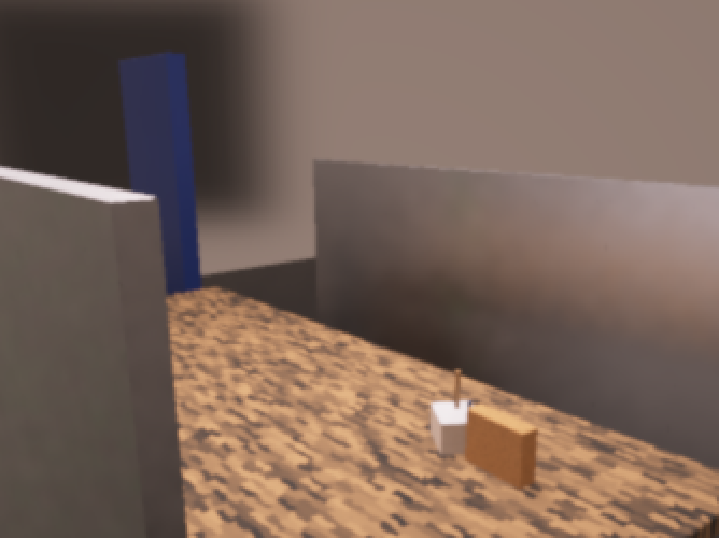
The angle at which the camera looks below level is 12°.
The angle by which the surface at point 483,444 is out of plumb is 0°.
